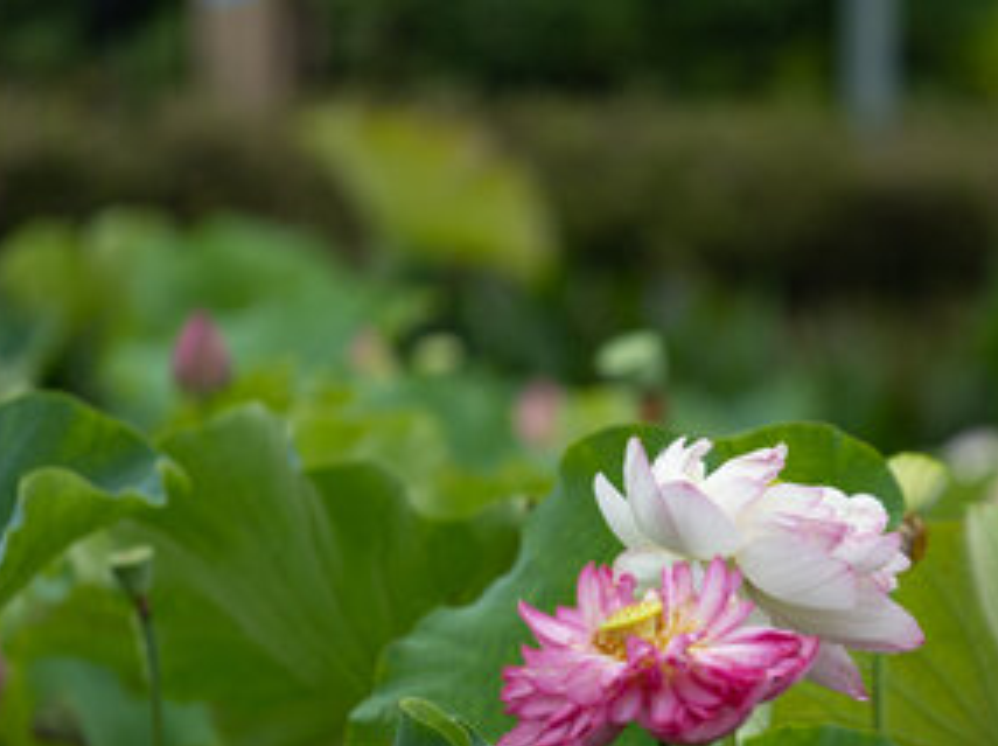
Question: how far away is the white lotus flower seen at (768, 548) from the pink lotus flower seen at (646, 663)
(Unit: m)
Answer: About 0.11 metres.

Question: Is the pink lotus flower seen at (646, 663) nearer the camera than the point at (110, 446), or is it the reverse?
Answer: The pink lotus flower seen at (646, 663).

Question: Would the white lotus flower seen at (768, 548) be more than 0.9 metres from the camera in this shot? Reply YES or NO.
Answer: YES.

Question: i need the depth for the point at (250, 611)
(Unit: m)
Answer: About 3.14 metres.

